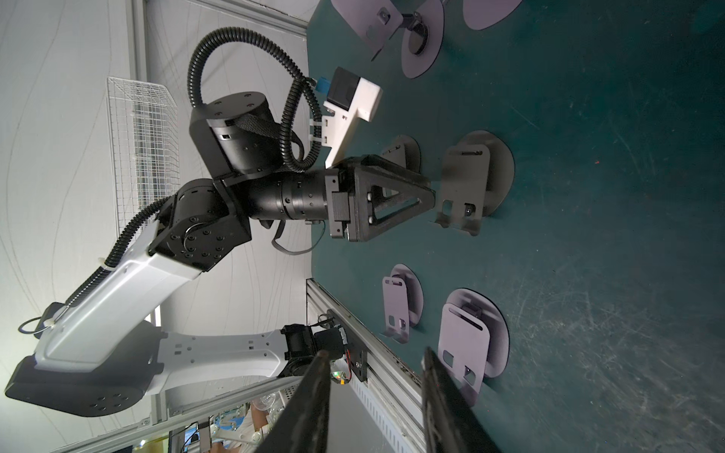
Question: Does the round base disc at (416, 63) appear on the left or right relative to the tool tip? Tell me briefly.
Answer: Right, that's it.

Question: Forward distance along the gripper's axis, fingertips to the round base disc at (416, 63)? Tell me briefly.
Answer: That'd be 34.5cm.

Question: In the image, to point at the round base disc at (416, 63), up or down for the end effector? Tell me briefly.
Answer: Up.

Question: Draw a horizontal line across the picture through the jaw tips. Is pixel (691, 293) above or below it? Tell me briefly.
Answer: In the picture, pixel (691, 293) is above the jaw tips.

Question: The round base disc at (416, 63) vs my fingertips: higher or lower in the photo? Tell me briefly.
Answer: The round base disc at (416, 63) is higher in the photo.

